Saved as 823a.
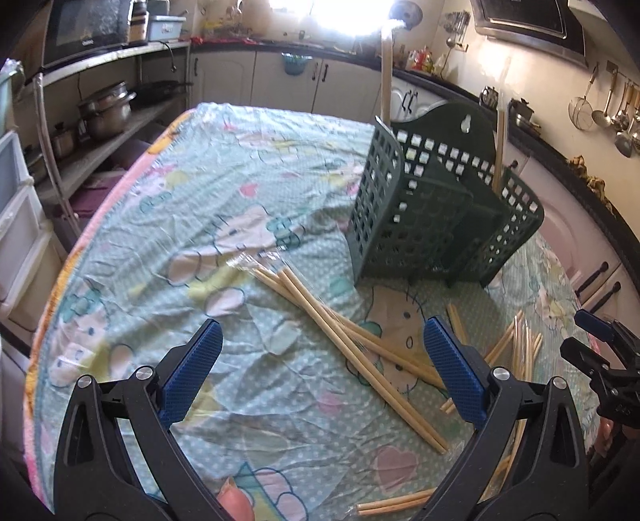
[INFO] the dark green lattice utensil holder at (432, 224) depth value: 17.2cm.
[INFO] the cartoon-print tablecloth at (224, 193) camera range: 25.9cm.
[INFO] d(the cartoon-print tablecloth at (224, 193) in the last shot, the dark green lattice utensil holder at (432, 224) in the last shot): 21.7cm.
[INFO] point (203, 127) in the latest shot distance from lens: 36.8cm.
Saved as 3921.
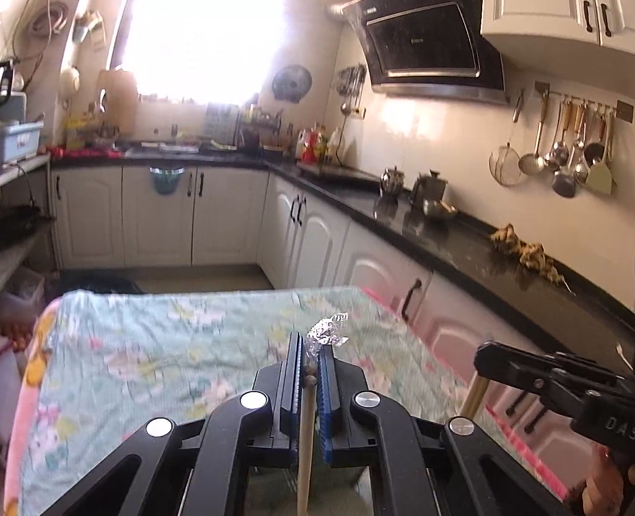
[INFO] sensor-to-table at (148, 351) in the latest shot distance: 43.6cm.
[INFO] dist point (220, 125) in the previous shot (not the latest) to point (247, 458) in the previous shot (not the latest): 47.5cm.
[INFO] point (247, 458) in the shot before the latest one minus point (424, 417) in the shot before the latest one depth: -3.4cm.
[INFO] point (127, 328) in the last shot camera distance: 46.6cm.
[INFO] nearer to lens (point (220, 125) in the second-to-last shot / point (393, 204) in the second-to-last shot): Point (393, 204) in the second-to-last shot.
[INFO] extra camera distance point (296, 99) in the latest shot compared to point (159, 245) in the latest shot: 48.3cm.
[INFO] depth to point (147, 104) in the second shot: 161.5cm.
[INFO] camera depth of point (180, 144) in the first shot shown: 32.8cm.
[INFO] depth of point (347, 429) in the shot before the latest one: 12.9cm.
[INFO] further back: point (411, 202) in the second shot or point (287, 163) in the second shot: Point (287, 163) in the second shot.
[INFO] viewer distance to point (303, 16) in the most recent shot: 176.2cm.
